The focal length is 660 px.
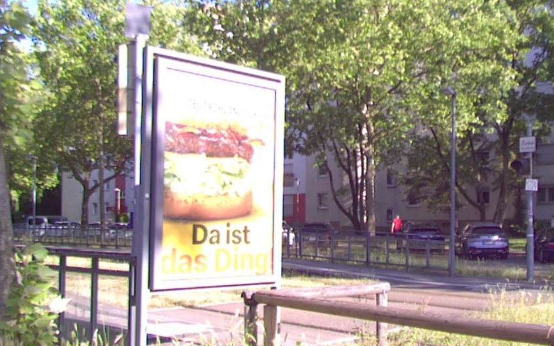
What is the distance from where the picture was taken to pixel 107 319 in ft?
31.2

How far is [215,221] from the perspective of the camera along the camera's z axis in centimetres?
582

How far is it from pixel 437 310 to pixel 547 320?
6.65 ft

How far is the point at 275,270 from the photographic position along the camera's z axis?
6194 millimetres

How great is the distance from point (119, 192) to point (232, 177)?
76.6 metres

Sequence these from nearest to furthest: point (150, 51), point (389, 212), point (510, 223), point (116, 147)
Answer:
point (150, 51), point (510, 223), point (116, 147), point (389, 212)

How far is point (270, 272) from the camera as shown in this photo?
20.3 feet

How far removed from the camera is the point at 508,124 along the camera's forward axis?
36.1 m

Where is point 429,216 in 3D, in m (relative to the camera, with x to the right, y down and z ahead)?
(11.94, 3.28, 50.55)

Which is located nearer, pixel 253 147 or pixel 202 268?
pixel 202 268

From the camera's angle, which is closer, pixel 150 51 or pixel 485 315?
pixel 150 51

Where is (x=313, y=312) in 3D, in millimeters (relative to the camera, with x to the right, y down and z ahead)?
(565, 2062, 9957)

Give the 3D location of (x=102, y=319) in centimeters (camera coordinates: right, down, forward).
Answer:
(-237, 198, 942)

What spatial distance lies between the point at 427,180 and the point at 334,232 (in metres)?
25.9

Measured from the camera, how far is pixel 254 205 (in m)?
6.11

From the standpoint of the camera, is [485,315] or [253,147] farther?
[485,315]

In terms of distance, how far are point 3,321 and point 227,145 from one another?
487 cm

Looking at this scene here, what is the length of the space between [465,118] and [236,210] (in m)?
27.7

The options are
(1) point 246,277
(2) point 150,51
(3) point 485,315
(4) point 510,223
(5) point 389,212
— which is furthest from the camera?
(5) point 389,212

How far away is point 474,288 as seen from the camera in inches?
527

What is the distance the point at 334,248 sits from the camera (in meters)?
19.4

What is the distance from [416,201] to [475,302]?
35.6 meters

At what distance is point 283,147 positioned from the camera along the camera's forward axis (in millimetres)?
6380
